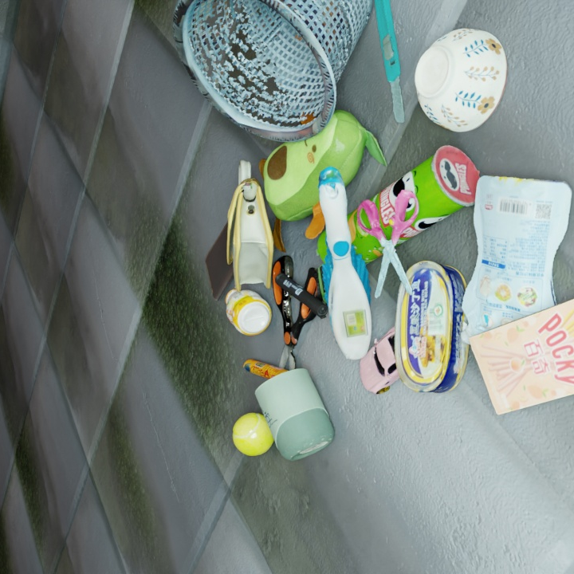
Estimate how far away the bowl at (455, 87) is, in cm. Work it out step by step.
Edges: (460, 28), (460, 132)
True size across the view ≈ 11.7 cm
Size in the image = 132 − 28 = 104 px
Focal length ≈ 730 px
Distance from the camera = focal length × true size ÷ size in the image = 730 × 11.7 ÷ 104 = 82.1 cm
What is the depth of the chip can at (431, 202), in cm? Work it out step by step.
Edges: (316, 249), (478, 171)
True size across the view ≈ 21.8 cm
Size in the image = √((478 − 316)² + (249 − 171)²) = 180 px
Distance from the camera = focal length × true size ÷ size in the image = 730 × 21.8 ÷ 180 = 88.4 cm
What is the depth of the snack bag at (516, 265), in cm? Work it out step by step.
Edges: (500, 176), (481, 333)
True size across the view ≈ 16.4 cm
Size in the image = √((500 − 481)² + (333 − 176)²) = 158 px
Distance from the camera = focal length × true size ÷ size in the image = 730 × 16.4 ÷ 158 = 75.8 cm
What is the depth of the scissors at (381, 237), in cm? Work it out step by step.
Edges: (402, 190), (411, 294)
True size across the view ≈ 11.9 cm
Size in the image = √((411 − 402)² + (294 − 190)²) = 104 px
Distance from the camera = focal length × true size ÷ size in the image = 730 × 11.9 ÷ 104 = 83.5 cm
